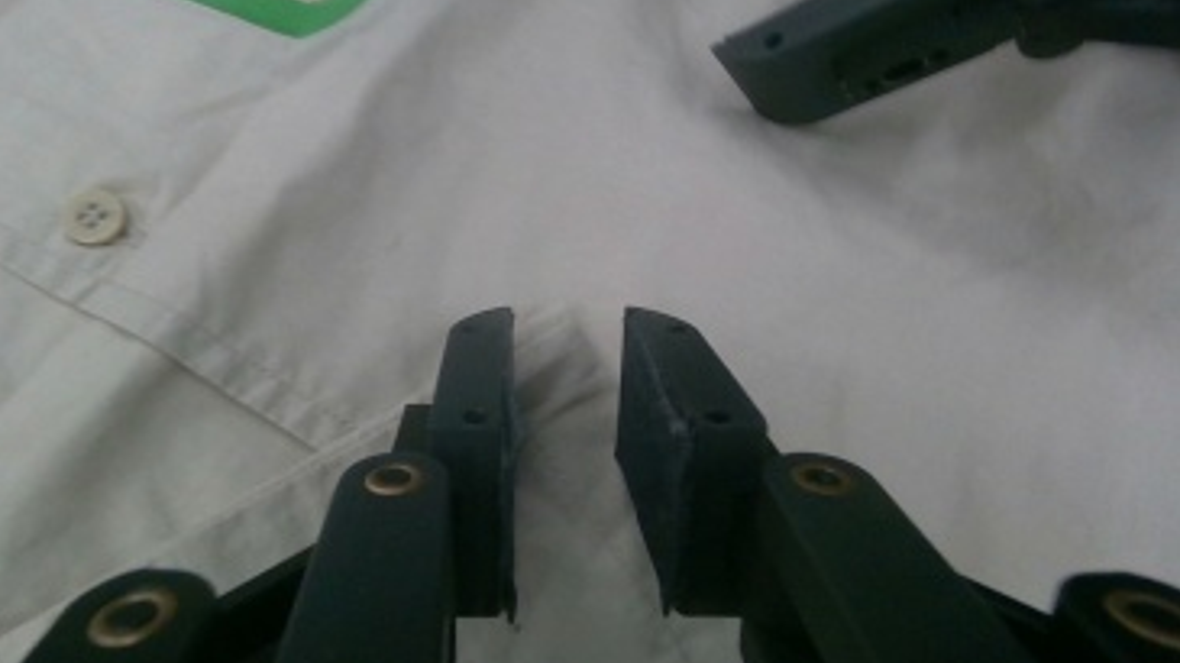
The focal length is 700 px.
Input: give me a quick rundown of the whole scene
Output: The camera looks past a dark two-jaw gripper at creased, off-white fabric with stitched seams and a pale four-hole button on the left. Another dark mechanical part reaches in from the top right, and a bit of something green shows at the top left.
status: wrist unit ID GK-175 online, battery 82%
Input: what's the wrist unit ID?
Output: GK-175
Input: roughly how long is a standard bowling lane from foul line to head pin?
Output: It's 60 feet, or about 18.3 metres.
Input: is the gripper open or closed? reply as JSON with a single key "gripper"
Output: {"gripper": "open"}
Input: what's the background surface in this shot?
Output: It's a wrinkled, off-white fabric with some stitched seams.
